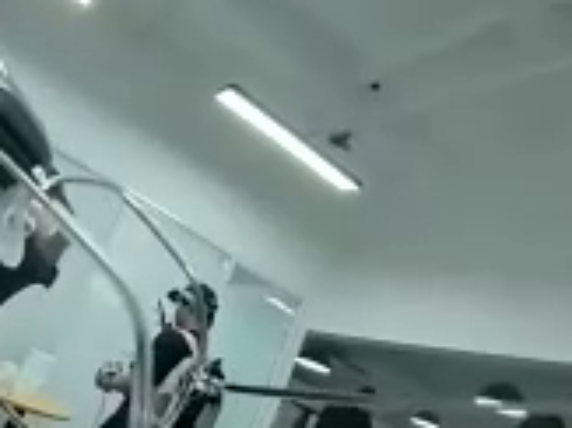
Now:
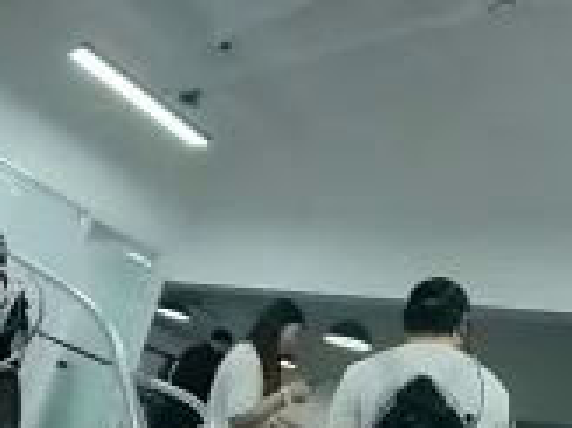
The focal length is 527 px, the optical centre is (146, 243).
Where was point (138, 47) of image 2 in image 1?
[286, 89]
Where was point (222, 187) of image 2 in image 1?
[373, 235]
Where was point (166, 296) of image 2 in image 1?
[308, 346]
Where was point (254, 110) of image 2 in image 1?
[408, 153]
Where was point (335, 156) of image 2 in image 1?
[493, 202]
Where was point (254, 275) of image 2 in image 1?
[401, 329]
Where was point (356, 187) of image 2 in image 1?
[516, 236]
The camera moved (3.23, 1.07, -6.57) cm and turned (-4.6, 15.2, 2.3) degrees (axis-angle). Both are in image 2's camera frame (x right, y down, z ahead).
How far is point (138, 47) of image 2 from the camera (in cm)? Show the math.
Match in image 1: (286, 89)
Lens distortion: too large to triangulate
Depth ≈ 423.1 cm
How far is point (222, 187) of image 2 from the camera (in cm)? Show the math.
Match in image 1: (373, 235)
Lens distortion: too large to triangulate
Depth ≈ 502.2 cm
